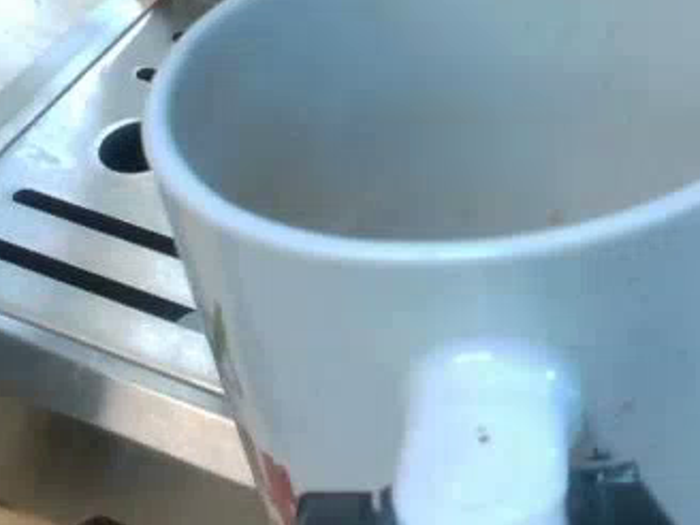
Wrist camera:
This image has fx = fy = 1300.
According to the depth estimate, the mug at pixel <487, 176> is two hundred seven millimetres from the camera.
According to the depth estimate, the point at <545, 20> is one hundred ninety-two millimetres from the camera.
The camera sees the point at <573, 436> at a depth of one hundred seventeen millimetres.
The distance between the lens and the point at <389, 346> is one hundred thirty-nine millimetres.
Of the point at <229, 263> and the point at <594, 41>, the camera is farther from the point at <594, 41>.
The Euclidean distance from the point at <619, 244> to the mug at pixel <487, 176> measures seventy-five millimetres.
